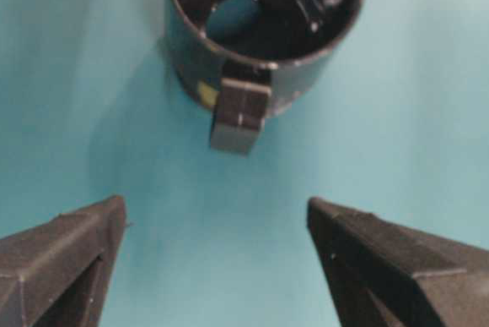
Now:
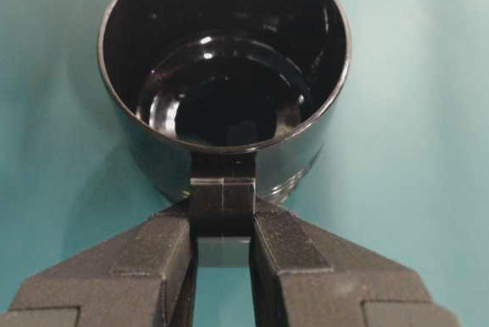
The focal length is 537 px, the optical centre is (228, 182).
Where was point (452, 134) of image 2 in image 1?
out of view
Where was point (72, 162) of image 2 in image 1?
out of view
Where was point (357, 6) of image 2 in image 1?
out of view
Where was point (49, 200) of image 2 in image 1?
out of view
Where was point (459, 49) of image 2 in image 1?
out of view
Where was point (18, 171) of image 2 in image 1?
out of view
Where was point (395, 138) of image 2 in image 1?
out of view
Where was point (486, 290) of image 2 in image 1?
out of view
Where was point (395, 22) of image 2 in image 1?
out of view
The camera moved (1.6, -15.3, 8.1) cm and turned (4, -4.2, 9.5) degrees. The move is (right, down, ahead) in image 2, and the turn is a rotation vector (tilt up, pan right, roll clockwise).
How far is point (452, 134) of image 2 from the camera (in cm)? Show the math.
Match in image 1: out of view, so can't triangulate
Depth ≈ 21.1 cm
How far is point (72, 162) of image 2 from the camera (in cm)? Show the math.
Match in image 1: out of view, so can't triangulate
Depth ≈ 20.8 cm
